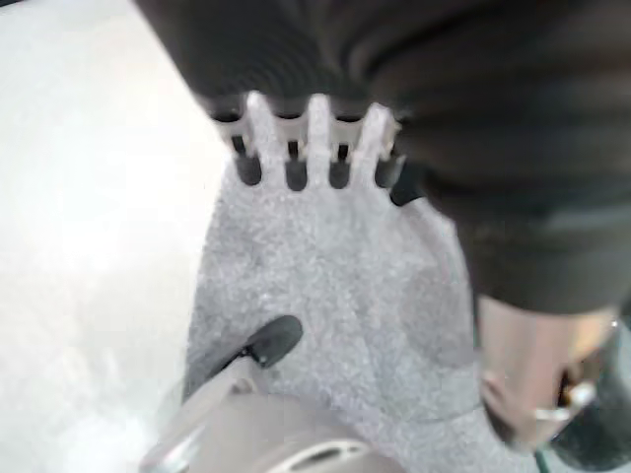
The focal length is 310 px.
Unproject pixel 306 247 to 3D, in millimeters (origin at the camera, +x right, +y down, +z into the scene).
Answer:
(-35, -14, 684)

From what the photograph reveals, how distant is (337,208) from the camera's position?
28.49 inches

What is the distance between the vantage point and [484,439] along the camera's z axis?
0.627 metres

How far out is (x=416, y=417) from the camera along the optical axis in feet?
2.037

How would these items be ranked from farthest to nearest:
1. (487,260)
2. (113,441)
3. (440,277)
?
1. (440,277)
2. (113,441)
3. (487,260)

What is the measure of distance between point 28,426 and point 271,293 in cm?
47.7

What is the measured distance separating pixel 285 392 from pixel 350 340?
6.40 inches

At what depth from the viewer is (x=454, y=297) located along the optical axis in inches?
27.76

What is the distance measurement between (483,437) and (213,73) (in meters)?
0.773

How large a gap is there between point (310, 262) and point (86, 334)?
1.457 ft

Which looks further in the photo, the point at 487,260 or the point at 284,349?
the point at 284,349

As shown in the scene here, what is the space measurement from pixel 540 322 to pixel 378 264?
2.089 feet

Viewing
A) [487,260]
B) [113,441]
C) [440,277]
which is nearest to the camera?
[487,260]

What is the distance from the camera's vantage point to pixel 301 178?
162mm

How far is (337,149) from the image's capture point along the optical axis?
0.143m

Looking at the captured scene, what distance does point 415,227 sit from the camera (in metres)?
0.744

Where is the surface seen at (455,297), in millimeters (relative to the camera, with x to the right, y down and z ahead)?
(302, 97, 706)

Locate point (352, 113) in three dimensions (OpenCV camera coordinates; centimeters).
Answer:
(1.1, -5.0, 11.1)

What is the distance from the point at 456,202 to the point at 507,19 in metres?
0.028

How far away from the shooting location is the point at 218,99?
9.0cm

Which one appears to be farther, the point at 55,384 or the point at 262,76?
the point at 55,384

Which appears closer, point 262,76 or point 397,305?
point 262,76

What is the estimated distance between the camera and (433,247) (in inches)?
28.89
